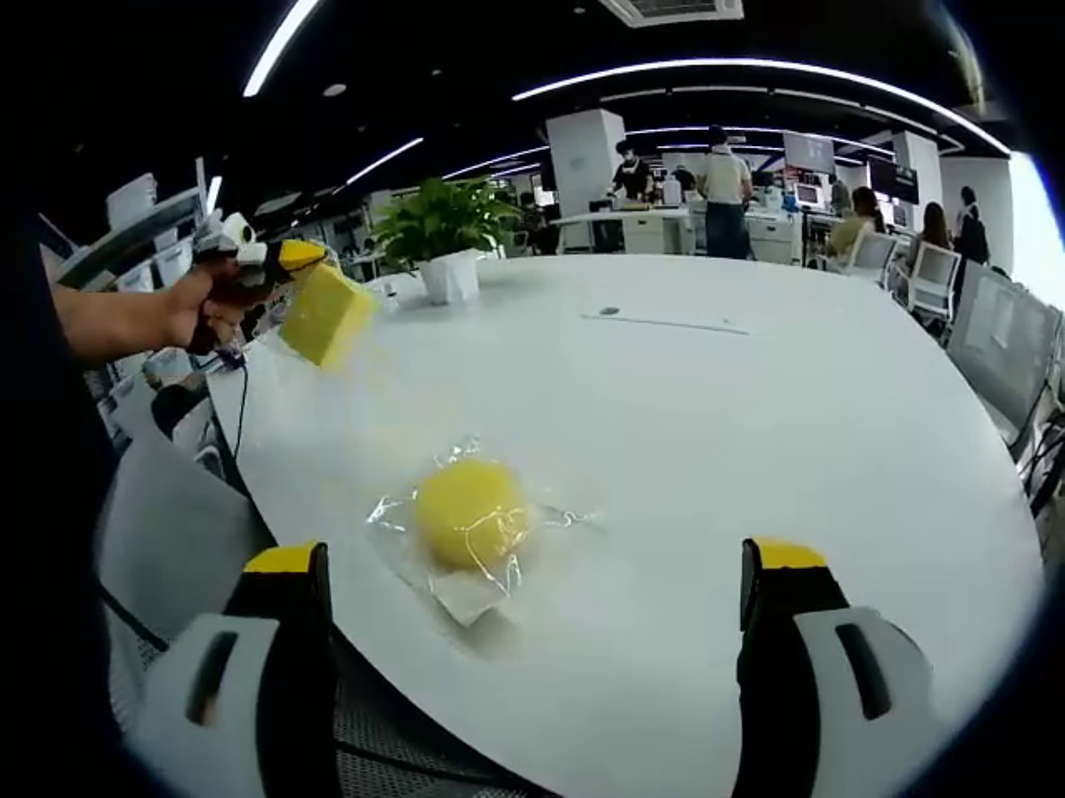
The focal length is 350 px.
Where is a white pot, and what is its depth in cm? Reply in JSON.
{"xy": [450, 275], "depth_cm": 82.5}
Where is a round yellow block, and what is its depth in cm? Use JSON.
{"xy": [471, 516], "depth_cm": 21.6}
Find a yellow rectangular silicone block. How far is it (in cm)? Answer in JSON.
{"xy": [335, 306], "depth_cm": 27.4}
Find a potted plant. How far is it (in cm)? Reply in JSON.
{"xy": [435, 231], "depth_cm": 70.7}
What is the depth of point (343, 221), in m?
5.55
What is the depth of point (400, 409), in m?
0.44
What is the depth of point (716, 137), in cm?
184.7
